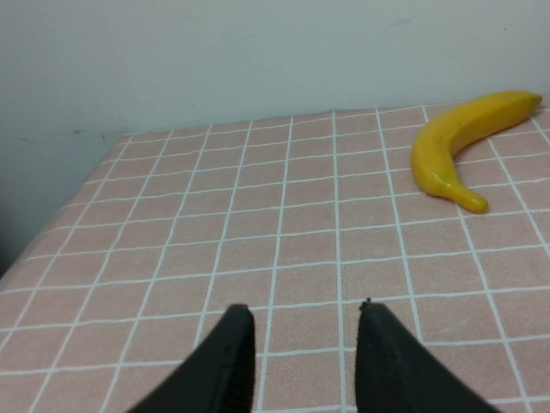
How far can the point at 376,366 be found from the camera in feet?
0.31

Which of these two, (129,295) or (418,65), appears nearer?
(129,295)

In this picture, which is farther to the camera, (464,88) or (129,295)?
(464,88)

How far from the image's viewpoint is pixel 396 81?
54.0cm

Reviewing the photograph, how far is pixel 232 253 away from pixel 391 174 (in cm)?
15.6

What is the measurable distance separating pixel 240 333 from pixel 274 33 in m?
0.47

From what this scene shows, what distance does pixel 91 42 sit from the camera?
54.8 cm

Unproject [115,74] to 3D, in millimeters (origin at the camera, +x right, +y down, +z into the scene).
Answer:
(-171, -142, 567)

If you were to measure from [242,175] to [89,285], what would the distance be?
0.17 meters

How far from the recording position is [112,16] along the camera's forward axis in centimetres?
52.9

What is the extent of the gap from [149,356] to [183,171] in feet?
0.73

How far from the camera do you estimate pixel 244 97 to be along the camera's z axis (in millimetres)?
569

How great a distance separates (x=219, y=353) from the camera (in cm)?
9.1

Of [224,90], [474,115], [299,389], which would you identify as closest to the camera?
[299,389]

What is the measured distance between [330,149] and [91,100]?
0.922 feet

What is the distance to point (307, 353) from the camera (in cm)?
29.8

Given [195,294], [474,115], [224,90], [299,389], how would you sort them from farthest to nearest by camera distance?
[224,90], [474,115], [195,294], [299,389]

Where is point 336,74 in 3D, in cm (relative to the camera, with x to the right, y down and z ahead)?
(6.5, -13.8, 54.2)

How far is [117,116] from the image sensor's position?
1.962 feet

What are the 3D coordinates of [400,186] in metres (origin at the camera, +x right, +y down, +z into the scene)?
(0.104, -0.017, 0.425)

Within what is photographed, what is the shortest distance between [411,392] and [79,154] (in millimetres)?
620

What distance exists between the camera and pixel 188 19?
523 mm

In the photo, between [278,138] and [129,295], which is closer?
[129,295]
